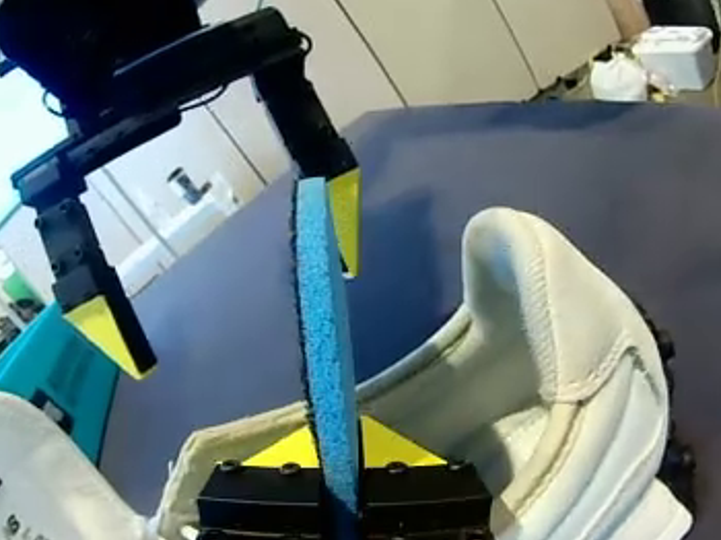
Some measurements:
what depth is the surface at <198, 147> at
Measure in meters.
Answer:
From the lens, the surface at <198, 147> is about 1.969 meters away.
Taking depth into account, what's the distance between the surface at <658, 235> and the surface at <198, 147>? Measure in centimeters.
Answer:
The estimated distance from the surface at <198, 147> to the surface at <658, 235> is 208.7 centimeters.
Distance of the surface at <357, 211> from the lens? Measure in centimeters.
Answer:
Along the camera's viewing axis, the surface at <357, 211> is 15.7 centimeters out.
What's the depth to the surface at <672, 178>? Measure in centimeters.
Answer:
The distance between the lens and the surface at <672, 178> is 23.5 centimeters.
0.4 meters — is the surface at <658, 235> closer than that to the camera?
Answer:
Yep
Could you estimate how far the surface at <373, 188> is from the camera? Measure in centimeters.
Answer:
The surface at <373, 188> is at a depth of 53.8 centimeters.
